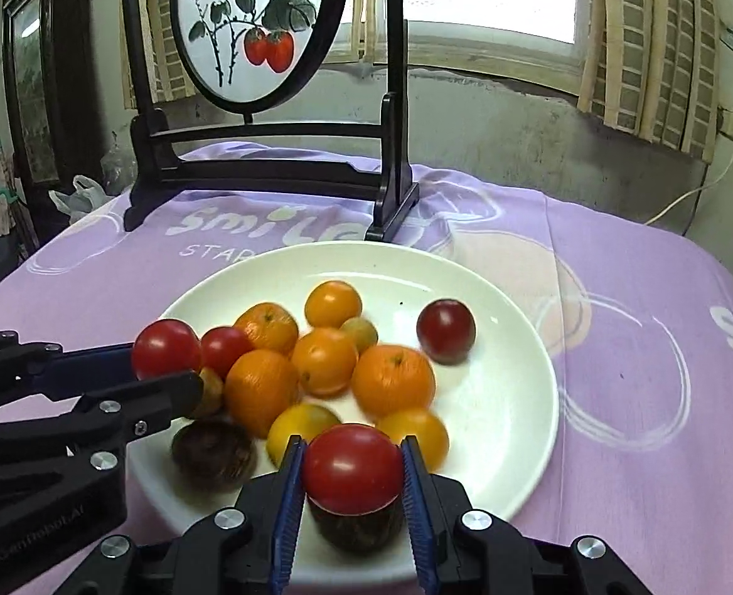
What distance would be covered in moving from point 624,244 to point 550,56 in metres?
0.633

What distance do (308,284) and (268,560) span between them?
0.249 m

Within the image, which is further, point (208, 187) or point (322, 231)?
point (208, 187)

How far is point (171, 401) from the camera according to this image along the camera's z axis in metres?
0.124

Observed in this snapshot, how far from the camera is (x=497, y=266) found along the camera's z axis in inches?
12.80

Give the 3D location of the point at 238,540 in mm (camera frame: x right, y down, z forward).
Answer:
(-27, 50, 65)

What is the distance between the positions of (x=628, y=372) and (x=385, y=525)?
210 millimetres

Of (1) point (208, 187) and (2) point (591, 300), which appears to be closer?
(2) point (591, 300)

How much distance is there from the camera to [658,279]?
31.4 cm

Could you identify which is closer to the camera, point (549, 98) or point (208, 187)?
point (208, 187)

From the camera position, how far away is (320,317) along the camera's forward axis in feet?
0.829

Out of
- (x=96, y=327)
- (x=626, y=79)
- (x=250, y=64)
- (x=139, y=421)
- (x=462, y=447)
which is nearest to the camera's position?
(x=139, y=421)

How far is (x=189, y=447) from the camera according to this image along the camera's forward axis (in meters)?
0.167

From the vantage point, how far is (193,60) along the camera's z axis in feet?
1.294

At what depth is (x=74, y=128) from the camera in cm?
108.1

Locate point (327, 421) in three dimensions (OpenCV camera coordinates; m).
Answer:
(-0.018, 0.057, 0.170)

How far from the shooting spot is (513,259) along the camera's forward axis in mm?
331

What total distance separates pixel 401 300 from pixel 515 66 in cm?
79.7

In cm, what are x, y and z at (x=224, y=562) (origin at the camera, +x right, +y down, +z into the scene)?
(-2.8, 5.0, 5.8)

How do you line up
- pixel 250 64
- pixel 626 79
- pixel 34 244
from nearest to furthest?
1. pixel 250 64
2. pixel 626 79
3. pixel 34 244

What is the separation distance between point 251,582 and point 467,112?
100.9cm

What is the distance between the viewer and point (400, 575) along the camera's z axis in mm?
117

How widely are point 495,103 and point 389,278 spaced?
2.519ft
